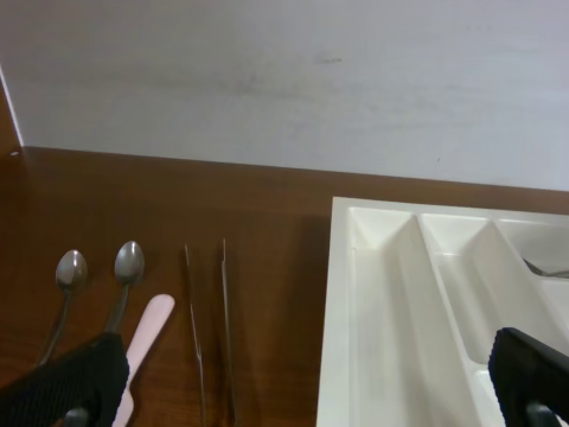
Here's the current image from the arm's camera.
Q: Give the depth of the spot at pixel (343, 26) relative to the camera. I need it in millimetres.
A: 517 mm
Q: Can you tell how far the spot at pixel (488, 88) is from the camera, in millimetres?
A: 522 mm
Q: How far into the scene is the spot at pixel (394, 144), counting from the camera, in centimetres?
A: 58.2 cm
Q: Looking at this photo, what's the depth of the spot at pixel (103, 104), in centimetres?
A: 62.7 cm
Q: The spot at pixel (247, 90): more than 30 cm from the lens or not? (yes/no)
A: yes
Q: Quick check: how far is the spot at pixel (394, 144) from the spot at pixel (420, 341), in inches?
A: 13.8 in
